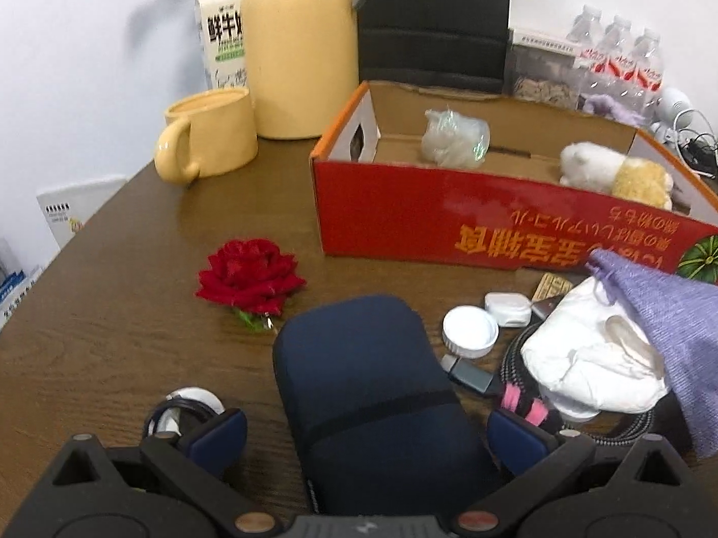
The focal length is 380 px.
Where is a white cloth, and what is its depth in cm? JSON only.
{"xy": [598, 365], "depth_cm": 15.4}
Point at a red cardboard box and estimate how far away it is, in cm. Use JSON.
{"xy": [383, 202], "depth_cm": 21.9}
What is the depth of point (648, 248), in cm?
20.6
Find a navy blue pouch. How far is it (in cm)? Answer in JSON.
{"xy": [385, 439], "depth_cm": 13.5}
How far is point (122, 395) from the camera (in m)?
0.183
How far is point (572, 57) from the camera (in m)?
0.379
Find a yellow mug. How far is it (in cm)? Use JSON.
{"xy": [210, 135], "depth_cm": 32.9}
